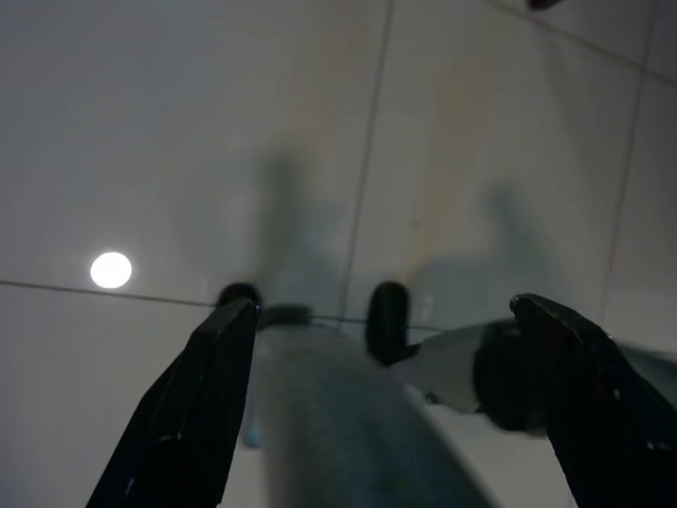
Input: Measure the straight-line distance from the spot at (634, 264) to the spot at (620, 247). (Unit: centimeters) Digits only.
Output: 5.4
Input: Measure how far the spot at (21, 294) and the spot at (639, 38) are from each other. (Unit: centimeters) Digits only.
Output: 118.0
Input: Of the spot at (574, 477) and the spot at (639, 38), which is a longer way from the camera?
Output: spot at (639, 38)
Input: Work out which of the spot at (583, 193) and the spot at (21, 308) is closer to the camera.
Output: spot at (21, 308)
